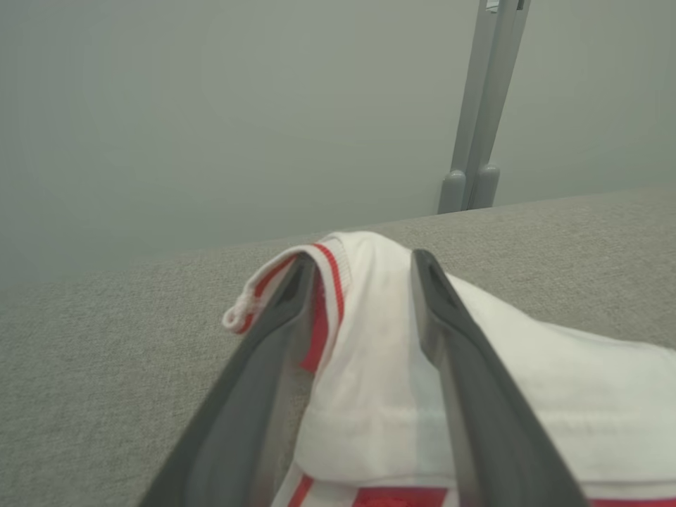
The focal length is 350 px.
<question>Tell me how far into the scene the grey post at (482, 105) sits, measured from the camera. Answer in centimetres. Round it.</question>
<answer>Looks like 49 cm.</answer>
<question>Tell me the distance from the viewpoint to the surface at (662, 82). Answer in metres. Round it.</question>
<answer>The depth is 0.50 m.</answer>
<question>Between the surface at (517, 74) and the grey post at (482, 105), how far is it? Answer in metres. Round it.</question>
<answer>About 0.06 m, straight-line.</answer>
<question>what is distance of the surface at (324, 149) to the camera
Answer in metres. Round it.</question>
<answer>That's 0.50 m.</answer>
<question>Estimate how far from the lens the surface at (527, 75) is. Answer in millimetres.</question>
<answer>The camera is 475 mm from the surface at (527, 75).</answer>
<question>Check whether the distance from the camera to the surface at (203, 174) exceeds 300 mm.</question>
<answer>Yes.</answer>
